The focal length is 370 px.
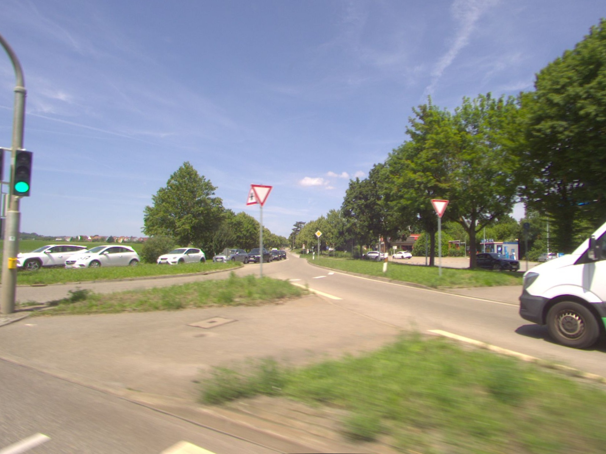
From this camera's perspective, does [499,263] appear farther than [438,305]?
Yes

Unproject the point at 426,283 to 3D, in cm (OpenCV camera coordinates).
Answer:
(492, 216, 1448)

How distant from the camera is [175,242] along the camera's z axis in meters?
40.8

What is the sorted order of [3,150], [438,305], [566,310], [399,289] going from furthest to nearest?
[399,289] → [438,305] → [3,150] → [566,310]

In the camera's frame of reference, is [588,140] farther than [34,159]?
Yes

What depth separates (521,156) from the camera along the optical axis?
61.1 ft

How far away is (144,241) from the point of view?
37.6 m

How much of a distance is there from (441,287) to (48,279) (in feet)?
49.8

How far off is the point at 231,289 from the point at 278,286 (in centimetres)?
148

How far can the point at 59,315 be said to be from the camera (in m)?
7.75

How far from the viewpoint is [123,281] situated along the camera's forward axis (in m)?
15.9

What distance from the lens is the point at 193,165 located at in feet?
143

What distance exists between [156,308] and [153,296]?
39cm

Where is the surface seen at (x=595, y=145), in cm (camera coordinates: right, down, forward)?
(1160, -312, 1416)

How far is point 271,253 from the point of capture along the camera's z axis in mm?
47147

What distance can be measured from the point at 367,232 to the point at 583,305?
38537 mm

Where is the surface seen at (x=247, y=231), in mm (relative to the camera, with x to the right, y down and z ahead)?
(-11050, 977, 76191)

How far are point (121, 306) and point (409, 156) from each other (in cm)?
2360

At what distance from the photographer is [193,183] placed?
4431cm

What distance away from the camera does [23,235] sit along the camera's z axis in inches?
305

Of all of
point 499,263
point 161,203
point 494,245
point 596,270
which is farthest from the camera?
point 494,245

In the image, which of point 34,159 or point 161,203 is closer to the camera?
point 34,159

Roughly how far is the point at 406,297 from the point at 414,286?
4176mm
